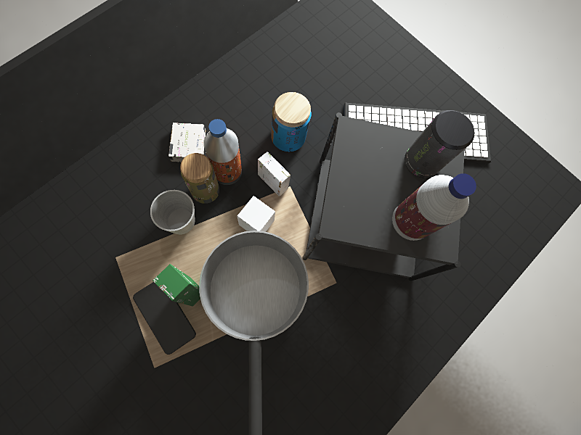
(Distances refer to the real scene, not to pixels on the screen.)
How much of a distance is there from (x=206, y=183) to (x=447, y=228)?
45.1 centimetres

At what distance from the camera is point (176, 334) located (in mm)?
768

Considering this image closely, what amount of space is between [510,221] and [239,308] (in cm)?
65.5

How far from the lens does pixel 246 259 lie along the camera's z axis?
82.3 cm

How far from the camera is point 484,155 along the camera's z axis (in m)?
0.920

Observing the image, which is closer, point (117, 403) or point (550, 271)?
point (117, 403)

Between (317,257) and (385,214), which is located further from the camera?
(317,257)

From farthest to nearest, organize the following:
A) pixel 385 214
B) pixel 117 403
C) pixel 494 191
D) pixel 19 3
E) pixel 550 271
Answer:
1. pixel 19 3
2. pixel 550 271
3. pixel 494 191
4. pixel 117 403
5. pixel 385 214

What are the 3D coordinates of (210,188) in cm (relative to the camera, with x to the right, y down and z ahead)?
(-16.2, -6.0, 78.1)

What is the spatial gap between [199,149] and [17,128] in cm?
41.6

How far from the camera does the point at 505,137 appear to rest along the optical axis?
957 millimetres

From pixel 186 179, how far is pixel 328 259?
33.8 cm

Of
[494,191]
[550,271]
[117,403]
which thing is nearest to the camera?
[117,403]

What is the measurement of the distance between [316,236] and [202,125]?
1.368 feet

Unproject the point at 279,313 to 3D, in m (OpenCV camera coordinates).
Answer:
(-0.022, 0.201, 0.798)

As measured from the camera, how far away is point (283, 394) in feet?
2.494

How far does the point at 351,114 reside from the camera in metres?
0.923

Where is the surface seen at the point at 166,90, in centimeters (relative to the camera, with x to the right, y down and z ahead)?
(-37.2, -38.1, 115.1)

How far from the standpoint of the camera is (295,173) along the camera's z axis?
89.0 cm

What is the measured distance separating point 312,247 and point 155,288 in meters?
0.343

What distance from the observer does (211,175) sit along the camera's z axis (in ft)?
2.444

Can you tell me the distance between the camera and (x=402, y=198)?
66.5 cm
